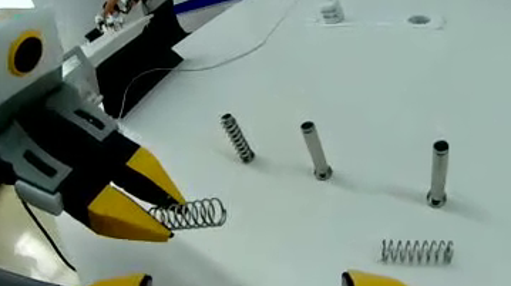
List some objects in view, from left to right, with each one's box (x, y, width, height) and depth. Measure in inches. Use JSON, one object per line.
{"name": "metal pin", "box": [300, 121, 33, 60], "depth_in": 10.2}
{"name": "metal pin", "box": [427, 141, 23, 67], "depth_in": 7.3}

